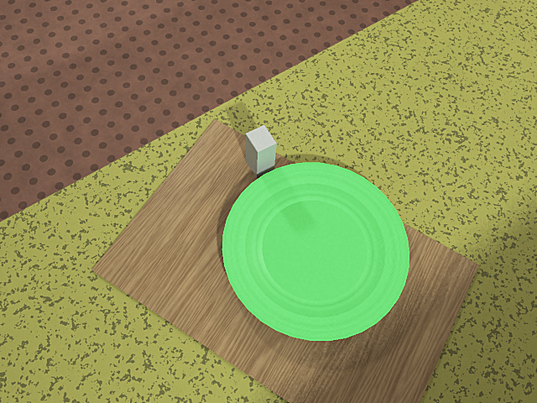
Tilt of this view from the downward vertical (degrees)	25 deg
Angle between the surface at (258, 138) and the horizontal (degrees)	0 deg
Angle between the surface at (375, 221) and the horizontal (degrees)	18 deg
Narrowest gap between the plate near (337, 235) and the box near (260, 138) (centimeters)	0.8 cm
